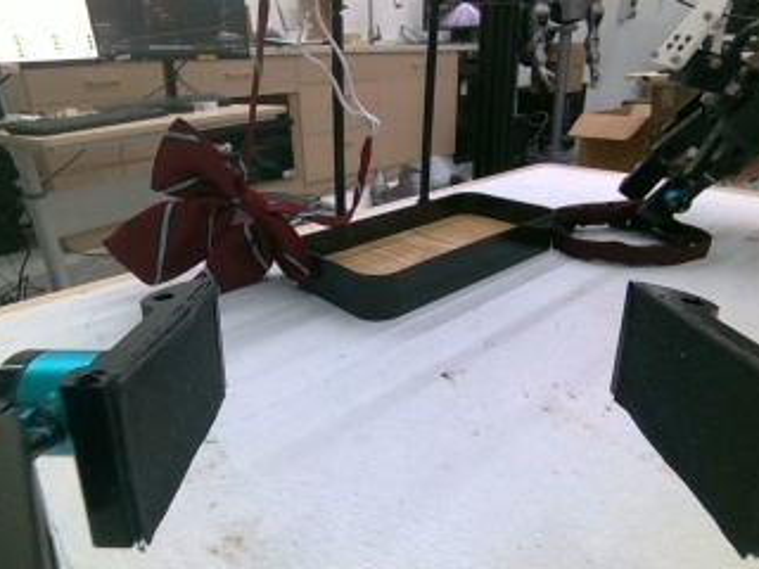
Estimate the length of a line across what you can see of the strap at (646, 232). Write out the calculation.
True size ≈ 12.1 cm
Edge pixels: (553, 232), (708, 232)
Apparent size = 708 - 553 = 155 px
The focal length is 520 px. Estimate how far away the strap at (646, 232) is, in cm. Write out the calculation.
Depth = focal length * true size / apparent size = 520 * 12.1 / 155 = 40.6 cm
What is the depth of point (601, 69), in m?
3.960
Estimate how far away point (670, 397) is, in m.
0.086
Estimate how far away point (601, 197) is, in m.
0.556
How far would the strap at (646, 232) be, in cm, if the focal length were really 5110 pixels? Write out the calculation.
Depth = focal length * true size / apparent size = 5110 * 12.1 / 155 = 398.9 cm
